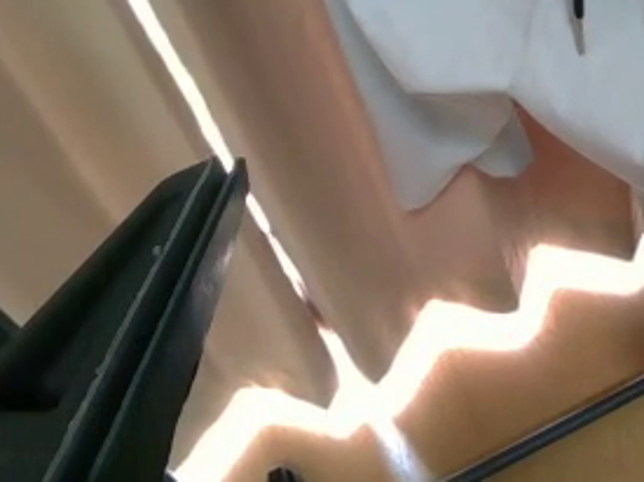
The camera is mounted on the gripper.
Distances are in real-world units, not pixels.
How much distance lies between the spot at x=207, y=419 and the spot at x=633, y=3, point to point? I'd say 706 millimetres.
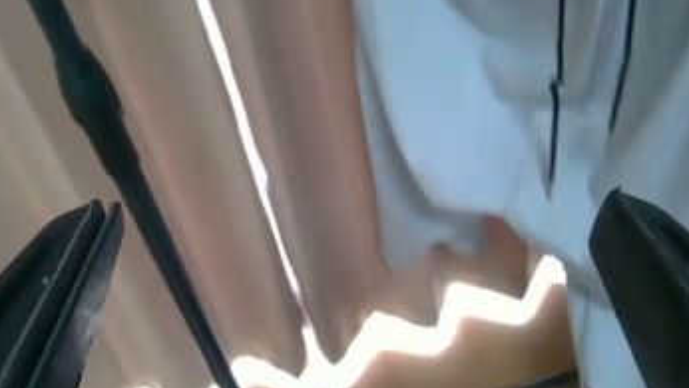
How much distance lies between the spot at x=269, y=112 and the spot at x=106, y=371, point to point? I'd say 492 millimetres.
